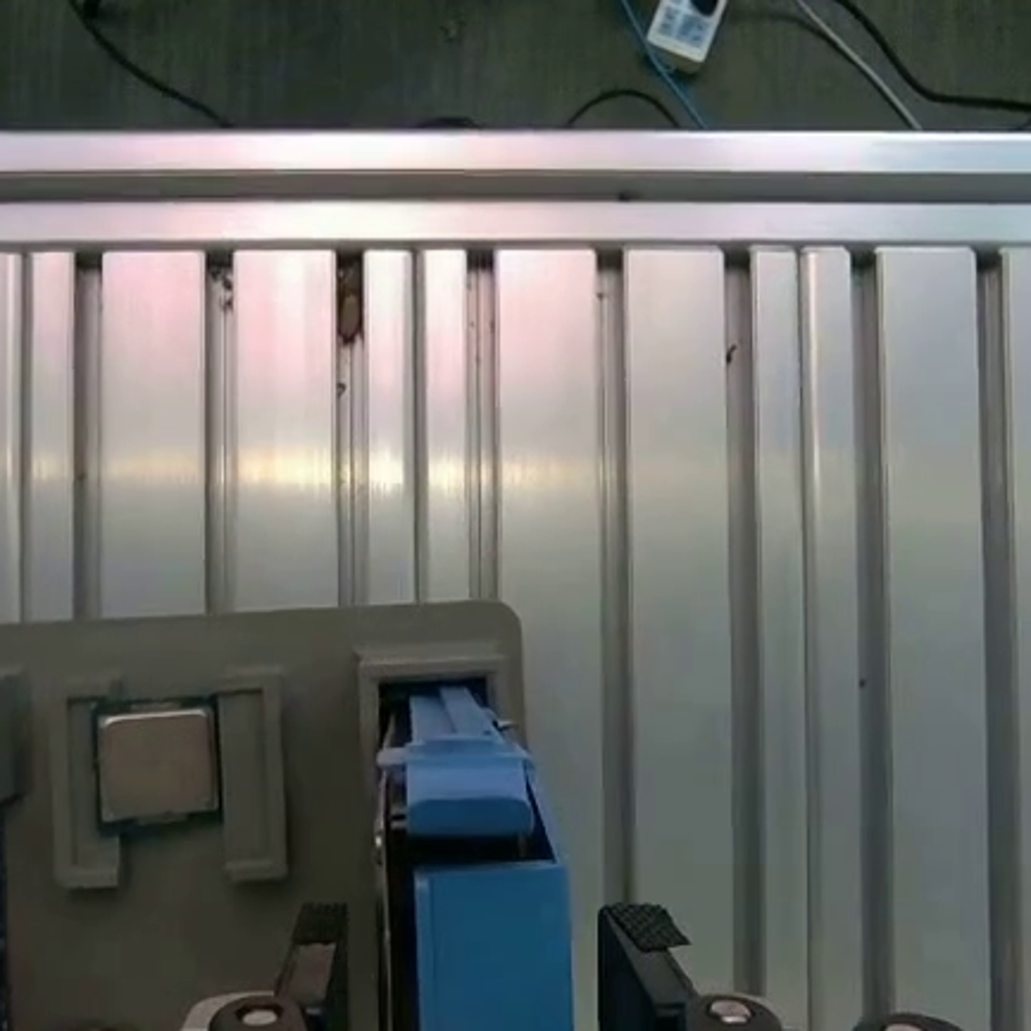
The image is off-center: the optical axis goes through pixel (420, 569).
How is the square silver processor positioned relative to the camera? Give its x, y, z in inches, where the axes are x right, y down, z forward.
(-2.9, 2.1, 10.5)

